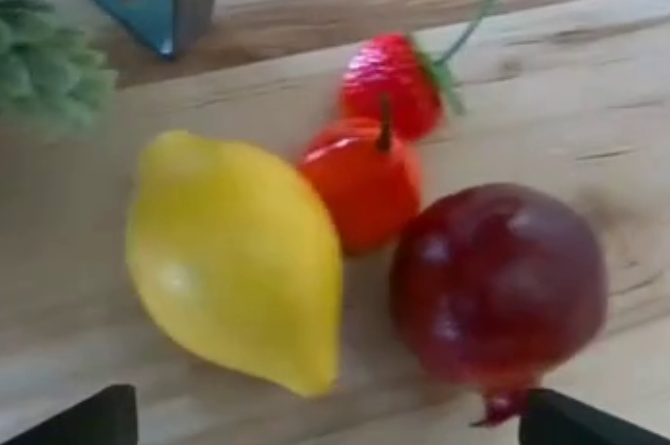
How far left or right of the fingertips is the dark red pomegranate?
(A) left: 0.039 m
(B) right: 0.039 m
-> B
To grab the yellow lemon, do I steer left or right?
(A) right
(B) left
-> B
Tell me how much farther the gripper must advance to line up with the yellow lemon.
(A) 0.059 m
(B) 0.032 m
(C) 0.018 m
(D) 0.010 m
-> B
